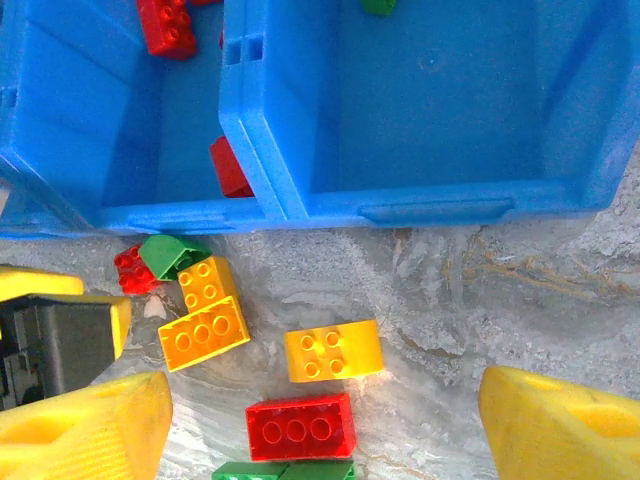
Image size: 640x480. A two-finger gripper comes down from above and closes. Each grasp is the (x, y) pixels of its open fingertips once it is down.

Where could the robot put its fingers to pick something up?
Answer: [[280, 351], [386, 330]]

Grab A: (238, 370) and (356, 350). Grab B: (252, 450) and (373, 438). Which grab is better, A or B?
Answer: B

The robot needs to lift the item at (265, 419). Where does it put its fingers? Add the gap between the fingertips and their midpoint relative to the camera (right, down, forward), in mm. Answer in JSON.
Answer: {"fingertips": [[299, 377], [313, 466]], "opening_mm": 55, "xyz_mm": [-10, 116, 250]}

